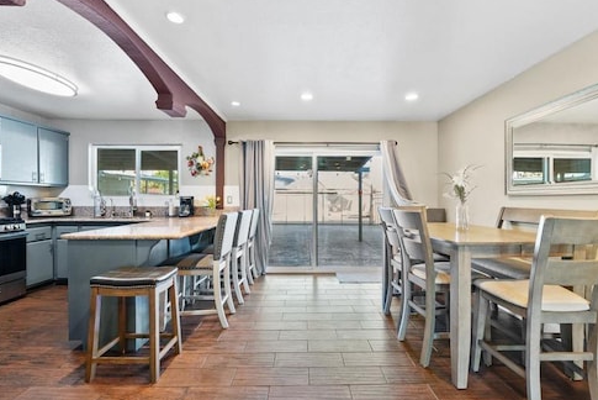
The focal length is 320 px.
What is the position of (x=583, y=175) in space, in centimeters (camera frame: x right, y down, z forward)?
(205, -17, 227)

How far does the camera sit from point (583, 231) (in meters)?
1.41

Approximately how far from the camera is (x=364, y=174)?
5.78 metres

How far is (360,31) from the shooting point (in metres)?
2.27

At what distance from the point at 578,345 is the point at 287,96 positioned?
3.24 m

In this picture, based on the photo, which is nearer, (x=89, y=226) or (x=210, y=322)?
(x=210, y=322)

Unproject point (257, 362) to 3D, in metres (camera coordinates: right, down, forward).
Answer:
(-0.28, 1.08, 2.12)

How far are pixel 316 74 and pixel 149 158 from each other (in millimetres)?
3078

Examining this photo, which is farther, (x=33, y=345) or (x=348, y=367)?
(x=33, y=345)

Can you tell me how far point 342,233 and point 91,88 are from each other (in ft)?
18.4

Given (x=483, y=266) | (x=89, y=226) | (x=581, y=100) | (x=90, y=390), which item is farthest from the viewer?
(x=89, y=226)

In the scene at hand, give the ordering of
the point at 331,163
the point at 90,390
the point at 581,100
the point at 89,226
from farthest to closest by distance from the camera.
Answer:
the point at 331,163 > the point at 89,226 > the point at 581,100 > the point at 90,390

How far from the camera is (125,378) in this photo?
1935 millimetres

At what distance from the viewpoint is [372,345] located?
2340mm

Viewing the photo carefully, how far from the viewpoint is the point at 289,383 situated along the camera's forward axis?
6.13ft

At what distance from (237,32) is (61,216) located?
3747 mm

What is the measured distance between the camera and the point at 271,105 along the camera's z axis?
4004 mm

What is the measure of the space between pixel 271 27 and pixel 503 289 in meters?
2.19

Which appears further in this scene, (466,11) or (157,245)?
(157,245)

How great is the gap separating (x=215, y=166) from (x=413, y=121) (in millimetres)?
2951

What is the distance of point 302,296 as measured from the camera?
3.56m

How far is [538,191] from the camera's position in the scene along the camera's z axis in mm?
2680

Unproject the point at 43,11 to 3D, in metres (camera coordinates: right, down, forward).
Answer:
(-1.68, -1.24, 2.19)
